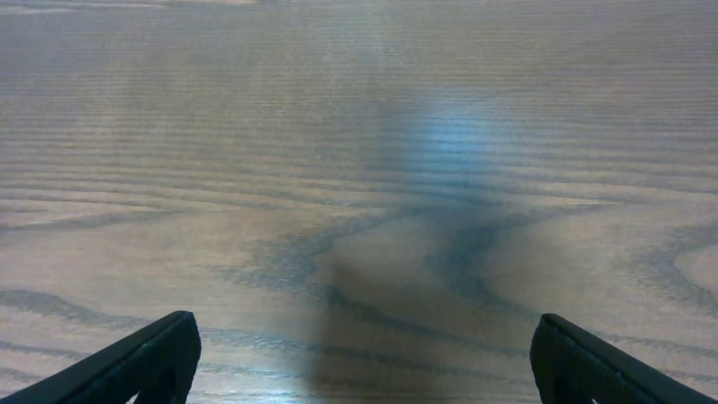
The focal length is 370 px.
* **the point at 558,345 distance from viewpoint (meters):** 0.08
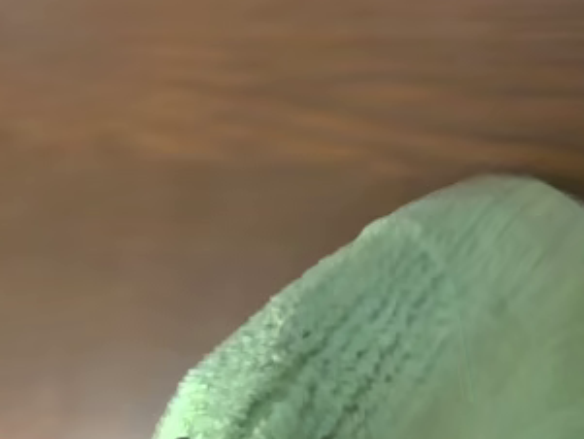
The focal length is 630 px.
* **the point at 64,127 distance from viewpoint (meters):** 0.39
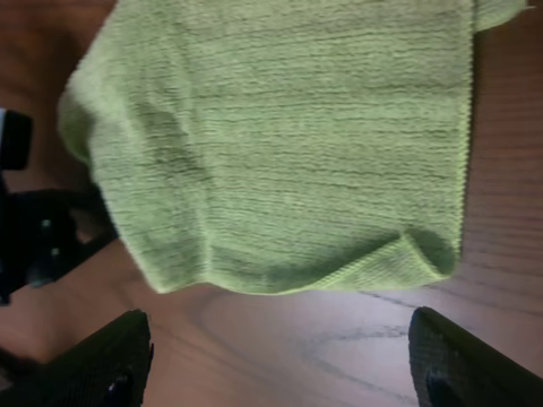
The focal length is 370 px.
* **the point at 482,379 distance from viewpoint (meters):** 0.06
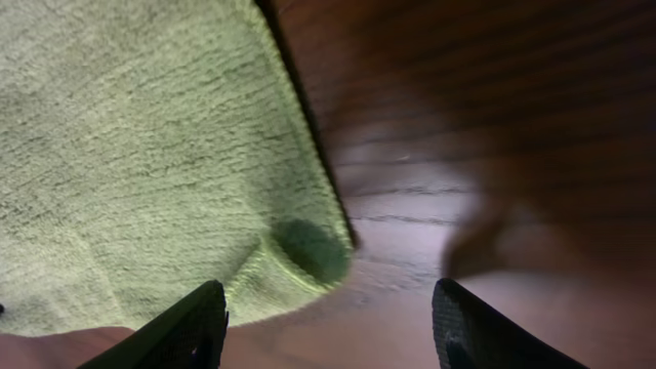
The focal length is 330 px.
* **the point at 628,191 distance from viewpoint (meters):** 0.07
